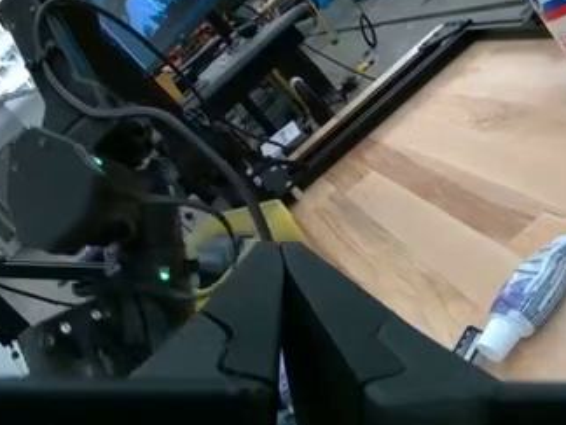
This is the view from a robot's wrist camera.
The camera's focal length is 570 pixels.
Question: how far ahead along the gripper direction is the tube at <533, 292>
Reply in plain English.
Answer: Along where the gripper points, the separation between its tips and the tube at <533, 292> is 0.180 metres.

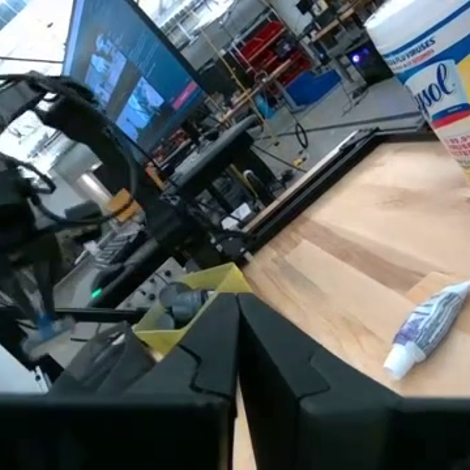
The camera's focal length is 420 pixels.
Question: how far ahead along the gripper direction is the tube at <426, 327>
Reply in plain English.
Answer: Along where the gripper points, the separation between its tips and the tube at <426, 327> is 0.183 metres.

